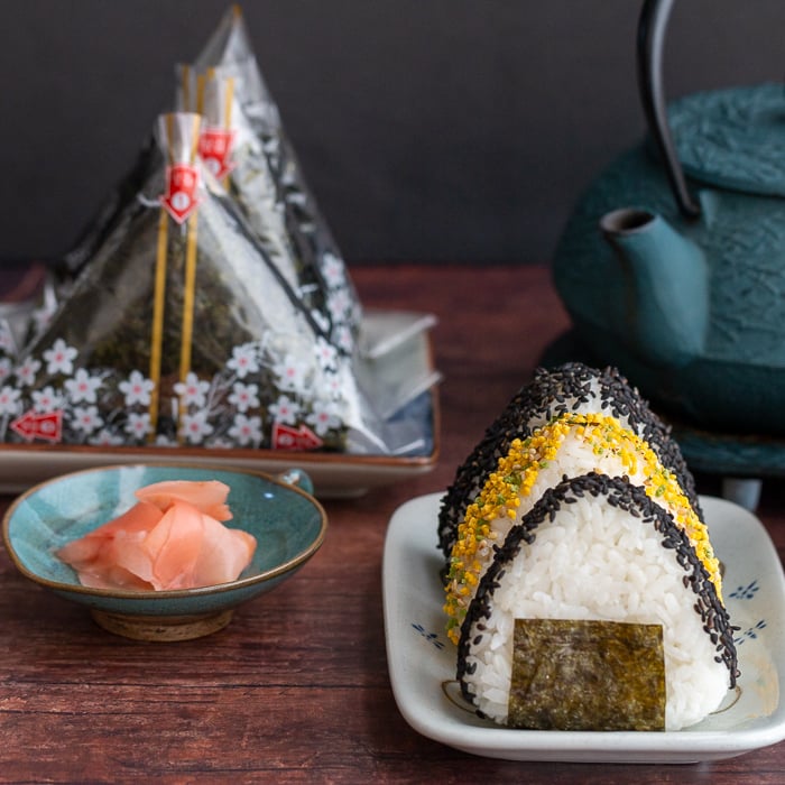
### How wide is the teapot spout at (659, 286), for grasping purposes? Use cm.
3.2 cm.

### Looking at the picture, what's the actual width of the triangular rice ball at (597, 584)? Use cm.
7.5 cm.

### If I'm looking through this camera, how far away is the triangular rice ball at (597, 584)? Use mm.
525 mm.

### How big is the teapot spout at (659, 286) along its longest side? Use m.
0.061 m.

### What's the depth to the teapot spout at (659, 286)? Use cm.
67.2 cm.

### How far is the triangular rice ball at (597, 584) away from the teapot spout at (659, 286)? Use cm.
18.1 cm.

